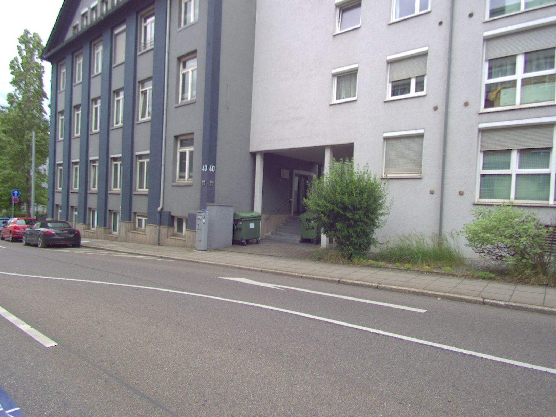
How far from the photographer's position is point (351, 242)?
10.8 meters

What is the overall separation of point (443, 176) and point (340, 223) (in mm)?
3817

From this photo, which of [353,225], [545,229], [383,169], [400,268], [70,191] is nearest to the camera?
[545,229]

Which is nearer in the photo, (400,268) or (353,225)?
(400,268)

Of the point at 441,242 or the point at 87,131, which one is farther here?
the point at 87,131

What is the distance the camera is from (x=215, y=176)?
15.3 m

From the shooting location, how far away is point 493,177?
35.9 feet

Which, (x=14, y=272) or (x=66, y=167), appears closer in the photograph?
(x=14, y=272)

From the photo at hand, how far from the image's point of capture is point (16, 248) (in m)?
16.7

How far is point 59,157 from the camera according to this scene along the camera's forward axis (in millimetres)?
25736

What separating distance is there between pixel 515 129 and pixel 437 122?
6.95 ft

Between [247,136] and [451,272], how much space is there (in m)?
10.9

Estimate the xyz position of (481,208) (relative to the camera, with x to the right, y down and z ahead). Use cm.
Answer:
(618, 1, 1095)

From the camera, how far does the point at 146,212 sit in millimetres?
18093

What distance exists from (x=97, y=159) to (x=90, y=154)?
962 mm

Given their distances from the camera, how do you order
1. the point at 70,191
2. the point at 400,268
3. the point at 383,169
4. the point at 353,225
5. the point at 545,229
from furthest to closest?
the point at 70,191
the point at 383,169
the point at 353,225
the point at 400,268
the point at 545,229

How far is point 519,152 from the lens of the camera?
10.6 m

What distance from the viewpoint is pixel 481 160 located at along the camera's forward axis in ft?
36.4

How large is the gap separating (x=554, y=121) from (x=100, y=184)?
21.8 metres

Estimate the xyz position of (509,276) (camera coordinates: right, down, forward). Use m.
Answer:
(5.52, 1.57, 8.62)

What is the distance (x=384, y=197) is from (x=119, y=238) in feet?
48.5

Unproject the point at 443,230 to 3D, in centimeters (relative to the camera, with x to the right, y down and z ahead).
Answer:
(533, 71, 1151)

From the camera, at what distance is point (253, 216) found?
50.7 ft
